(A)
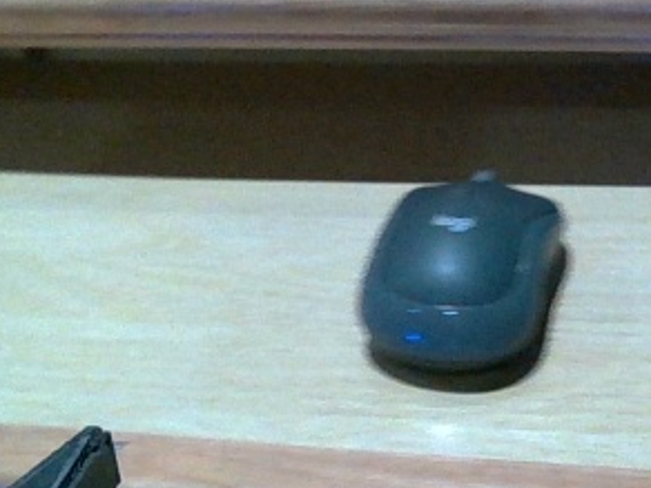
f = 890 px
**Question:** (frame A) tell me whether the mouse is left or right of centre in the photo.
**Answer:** right

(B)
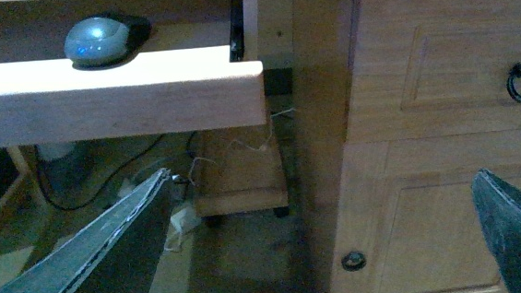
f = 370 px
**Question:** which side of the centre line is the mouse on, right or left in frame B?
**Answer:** left

